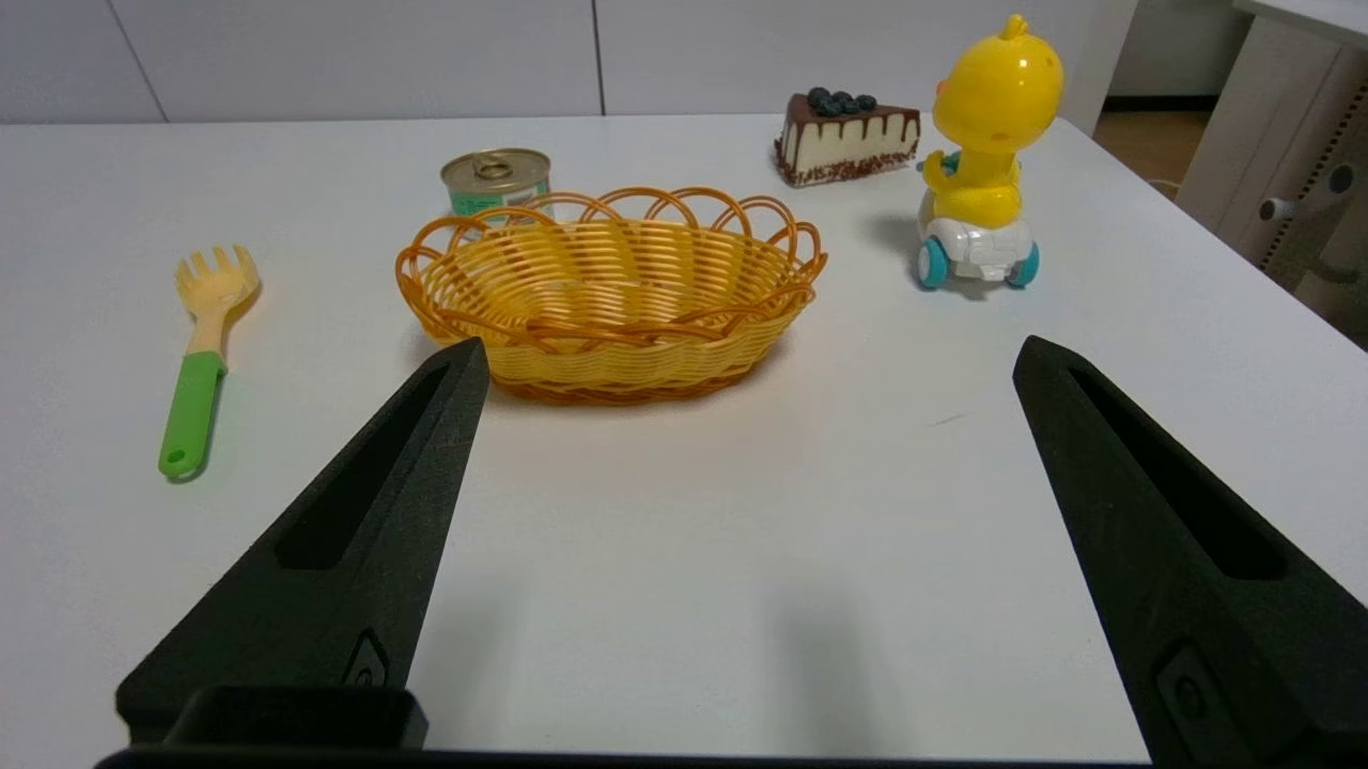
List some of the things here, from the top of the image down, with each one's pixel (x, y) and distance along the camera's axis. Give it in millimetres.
1. yellow duck toy: [1006, 90], 308 mm
2. cake slice: [825, 138], 462 mm
3. tin can: [477, 182], 412 mm
4. green handled fork: [211, 294], 364 mm
5. yellow wicker basket: [627, 295], 334 mm

